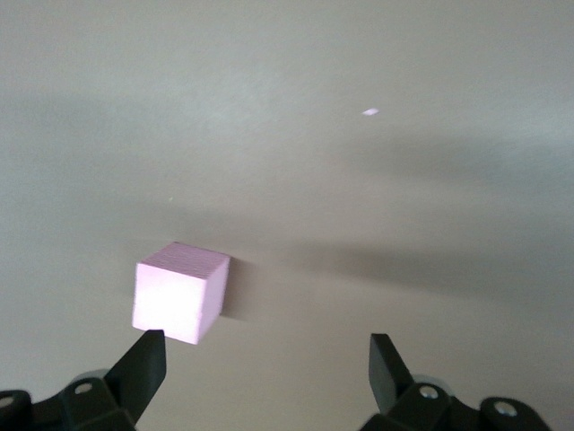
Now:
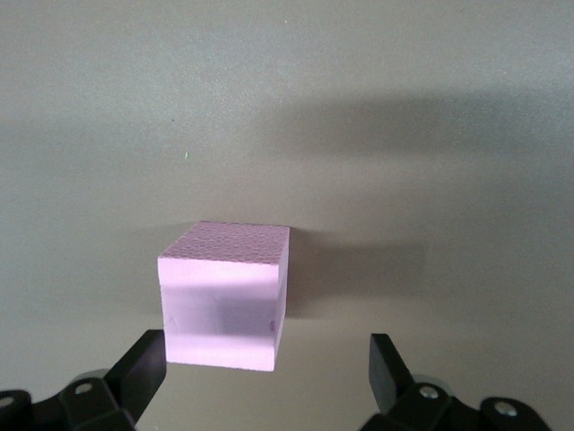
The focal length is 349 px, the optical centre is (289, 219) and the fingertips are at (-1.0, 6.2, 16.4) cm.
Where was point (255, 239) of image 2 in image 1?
[201, 260]
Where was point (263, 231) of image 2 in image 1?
[210, 256]
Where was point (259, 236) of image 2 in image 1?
[205, 259]
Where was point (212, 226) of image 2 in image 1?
[179, 247]
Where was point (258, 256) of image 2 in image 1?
[197, 272]
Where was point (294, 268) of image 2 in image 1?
[230, 284]
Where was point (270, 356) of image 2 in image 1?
[193, 335]
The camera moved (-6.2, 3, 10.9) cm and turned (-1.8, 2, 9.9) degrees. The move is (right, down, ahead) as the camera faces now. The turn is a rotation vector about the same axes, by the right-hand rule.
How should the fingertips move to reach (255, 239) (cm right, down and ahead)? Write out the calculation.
In image 1: (201, 260)
Lens distortion: small
With the camera's turn undone = (201, 260) rotated by (1.8, -2, -9.9) degrees = (196, 265)
Shift in x = 196 - 255 = -59 px
Pixels from centre = 196 - 289 = -93 px
Depth = (focal length * move right - pixels from centre * move ahead) / shift = (349 * (-6.2) - (-93) * 10.9) / (-59) = (-2163.8 - (-1013.7)) / (-59) = -1150.1 / (-59) = 19.5 cm
Right of the camera = (x - centre x) * depth / focal length = (255 - 289) * 19.5 / 349 = -1.9 cm
Down from the camera = (y - centre y) * depth / focal length = (239 - 219) * 19.5 / 349 = 1.1 cm
Offset = (right, down, depth) - fingertips = (-1.9, 1.1, 19.5) - (-1.0, 6.2, 16.4) = (-0.9, -5.1, 3.1) cm
Between the fingers? no
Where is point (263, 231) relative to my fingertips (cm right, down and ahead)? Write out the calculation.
In image 1: (210, 256)
Lens distortion: small
With the camera's turn undone = (210, 256) rotated by (1.8, -2, -9.9) degrees = (204, 259)
Shift in x = 204 - 263 = -59 px
Pixels from centre = 204 - 289 = -85 px
Depth = (focal length * move right - pixels from centre * move ahead) / shift = (349 * (-6.2) - (-85) * 10.9) / (-59) = (-2163.8 - (-926.5)) / (-59) = -1237.3 / (-59) = 21.0 cm
Right of the camera = (x - centre x) * depth / focal length = (263 - 289) * 21.0 / 349 = -1.6 cm
Down from the camera = (y - centre y) * depth / focal length = (231 - 219) * 21.0 / 349 = 0.7 cm
Offset = (right, down, depth) - fingertips = (-1.6, 0.7, 21.0) - (-1.0, 6.2, 16.4) = (-0.6, -5.5, 4.6) cm
Between the fingers? no
